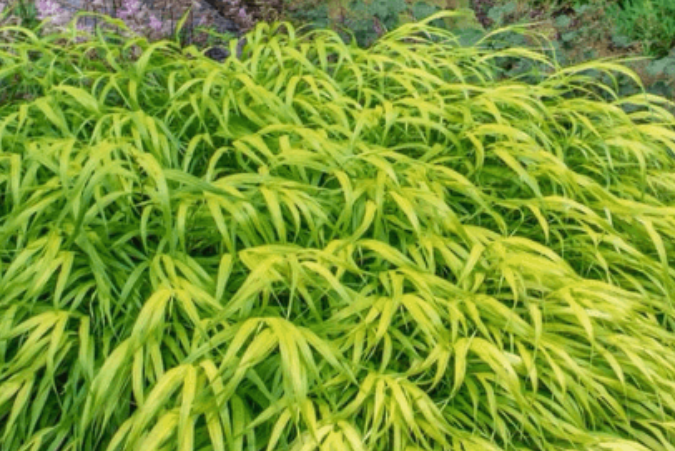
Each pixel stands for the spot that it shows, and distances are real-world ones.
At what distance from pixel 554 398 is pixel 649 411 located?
203 millimetres

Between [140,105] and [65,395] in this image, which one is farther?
[140,105]

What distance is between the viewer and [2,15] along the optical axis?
3889 millimetres

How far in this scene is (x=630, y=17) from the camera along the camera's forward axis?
538 cm

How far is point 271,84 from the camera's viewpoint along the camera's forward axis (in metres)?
3.59

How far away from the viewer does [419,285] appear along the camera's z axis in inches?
108

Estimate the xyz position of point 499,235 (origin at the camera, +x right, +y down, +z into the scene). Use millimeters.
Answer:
(382, 24, 3059)

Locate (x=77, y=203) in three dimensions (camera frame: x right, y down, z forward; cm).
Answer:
(-58, -5, 282)

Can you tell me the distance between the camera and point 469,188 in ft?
10.2

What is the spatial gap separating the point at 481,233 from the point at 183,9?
1.55 metres

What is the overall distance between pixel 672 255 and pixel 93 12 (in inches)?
80.0

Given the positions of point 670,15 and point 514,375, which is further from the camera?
point 670,15

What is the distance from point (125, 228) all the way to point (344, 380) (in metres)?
0.71

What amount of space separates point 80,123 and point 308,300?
989 millimetres

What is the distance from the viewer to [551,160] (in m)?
3.23

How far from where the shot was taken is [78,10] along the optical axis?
4128 mm

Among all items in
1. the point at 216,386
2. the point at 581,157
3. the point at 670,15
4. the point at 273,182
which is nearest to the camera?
the point at 216,386

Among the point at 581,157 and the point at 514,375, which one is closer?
the point at 514,375

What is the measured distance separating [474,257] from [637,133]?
95 cm

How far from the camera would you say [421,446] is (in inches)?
99.7

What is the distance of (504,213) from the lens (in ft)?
10.8

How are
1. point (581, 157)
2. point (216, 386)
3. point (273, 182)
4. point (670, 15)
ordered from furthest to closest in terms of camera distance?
point (670, 15)
point (581, 157)
point (273, 182)
point (216, 386)

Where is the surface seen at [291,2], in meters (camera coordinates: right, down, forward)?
(-0.18, -0.87, 5.04)
